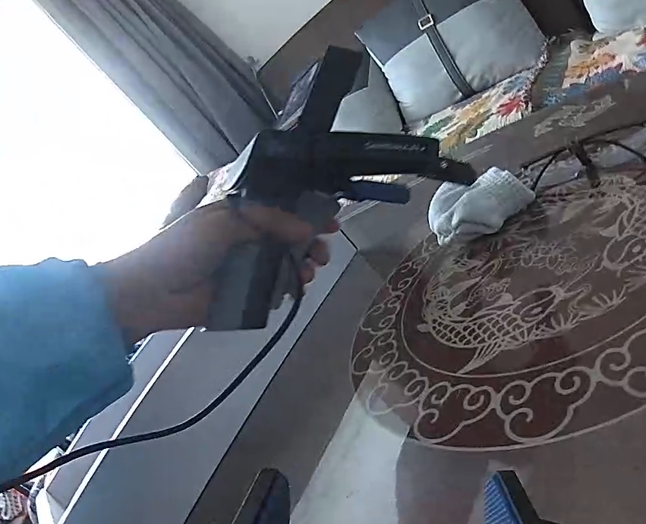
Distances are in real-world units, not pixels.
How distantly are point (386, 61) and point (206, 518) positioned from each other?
1.486 m

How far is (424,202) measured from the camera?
593 millimetres

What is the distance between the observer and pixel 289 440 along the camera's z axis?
36.4cm

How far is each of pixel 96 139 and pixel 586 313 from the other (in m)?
2.262

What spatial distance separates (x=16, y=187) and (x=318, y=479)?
2.153 m

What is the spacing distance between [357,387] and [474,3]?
127.7 centimetres

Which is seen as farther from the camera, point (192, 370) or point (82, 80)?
point (82, 80)

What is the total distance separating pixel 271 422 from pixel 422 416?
0.613 ft

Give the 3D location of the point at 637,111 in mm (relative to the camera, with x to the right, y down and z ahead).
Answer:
(311, -176, 388)

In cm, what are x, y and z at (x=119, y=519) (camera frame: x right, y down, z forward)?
(-19.3, 21.7, 34.6)

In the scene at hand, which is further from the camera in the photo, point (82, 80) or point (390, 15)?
point (82, 80)

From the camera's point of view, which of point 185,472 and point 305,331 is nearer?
point 185,472

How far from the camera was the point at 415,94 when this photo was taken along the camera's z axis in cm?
144.3

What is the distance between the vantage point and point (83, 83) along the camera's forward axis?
6.407ft

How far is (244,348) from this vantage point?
0.479 m

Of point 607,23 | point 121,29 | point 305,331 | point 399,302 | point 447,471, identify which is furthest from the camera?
point 121,29

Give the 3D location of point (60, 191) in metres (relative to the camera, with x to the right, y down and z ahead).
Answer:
(-1.230, -0.388, 1.941)

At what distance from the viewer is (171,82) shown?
195.9 centimetres

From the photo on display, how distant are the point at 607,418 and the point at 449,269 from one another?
23.5 cm

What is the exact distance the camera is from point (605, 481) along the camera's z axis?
14.9 cm

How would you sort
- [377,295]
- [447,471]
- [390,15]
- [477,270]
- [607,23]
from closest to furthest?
[447,471], [477,270], [377,295], [607,23], [390,15]

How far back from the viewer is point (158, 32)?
1.918 metres

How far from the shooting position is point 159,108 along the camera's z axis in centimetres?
197.4
